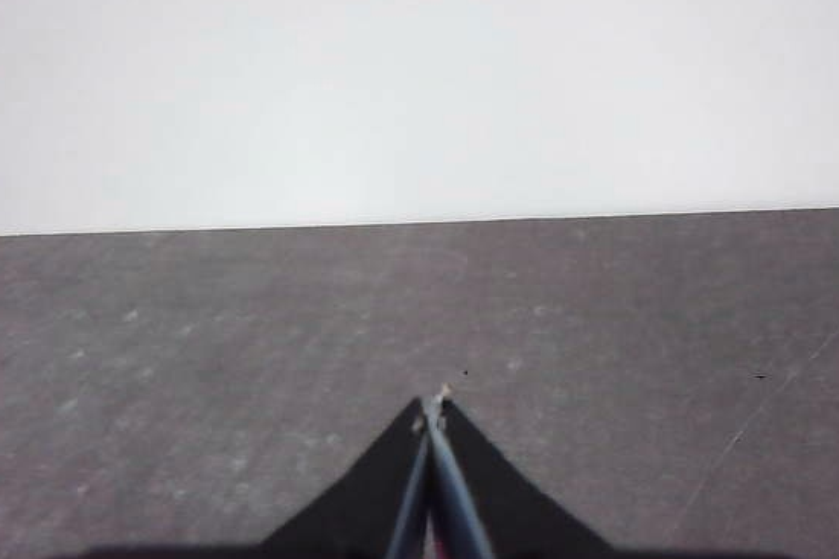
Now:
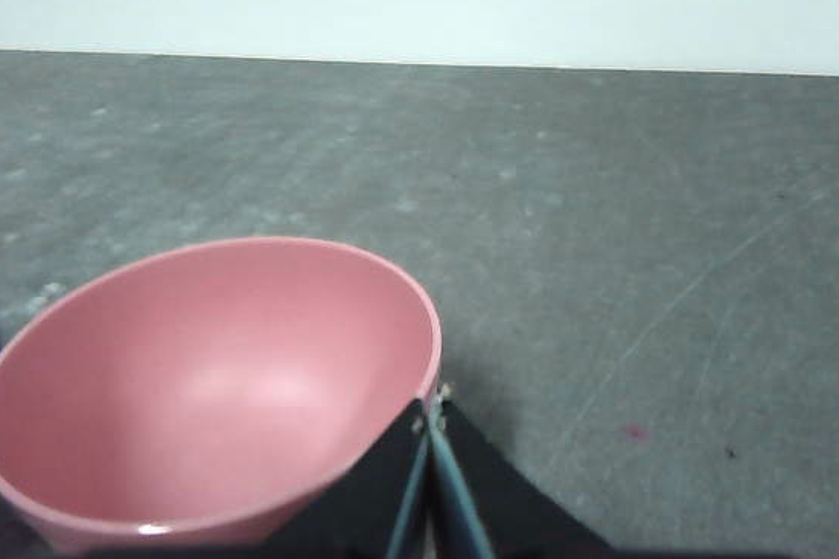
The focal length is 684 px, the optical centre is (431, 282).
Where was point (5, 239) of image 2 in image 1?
[76, 493]
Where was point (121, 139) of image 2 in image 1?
[158, 350]
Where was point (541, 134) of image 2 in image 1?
[538, 310]
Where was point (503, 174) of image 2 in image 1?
[511, 365]
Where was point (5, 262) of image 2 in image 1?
[82, 522]
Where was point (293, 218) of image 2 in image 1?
[330, 440]
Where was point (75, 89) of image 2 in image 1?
[103, 285]
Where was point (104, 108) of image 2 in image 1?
[135, 310]
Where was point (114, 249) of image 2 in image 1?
[177, 496]
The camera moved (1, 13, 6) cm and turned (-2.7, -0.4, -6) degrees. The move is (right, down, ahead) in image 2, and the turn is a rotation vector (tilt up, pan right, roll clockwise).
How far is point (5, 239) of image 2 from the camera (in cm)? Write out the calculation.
In image 1: (76, 493)
Lens distortion: small
Without the rotation = (76, 493) rotated by (2.7, 0.4, 6) degrees = (68, 420)
Disparity in y = 420 - 239 = 181 px
Pixels from centre = 420 - 282 = 138 px
Depth = (focal length · move down - pixels from centre · move ahead) / disparity = (684 · 13 - 138 · 6) / 181 = (8892 - 828) / 181 = 8064 / 181 = 44.6 cm
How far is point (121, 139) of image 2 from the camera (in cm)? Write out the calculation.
In image 1: (158, 350)
Lens distortion: small
Without the rotation = (158, 350) rotated by (2.7, 0.4, 6) degrees = (160, 289)
Disparity in y = 289 - 139 = 150 px
Pixels from centre = 289 - 282 = 7 px
Depth = (focal length · move down - pixels from centre · move ahead) / disparity = (684 · 13 - 7 · 6) / 150 = (8892 - 42) / 150 = 8850 / 150 = 59.0 cm
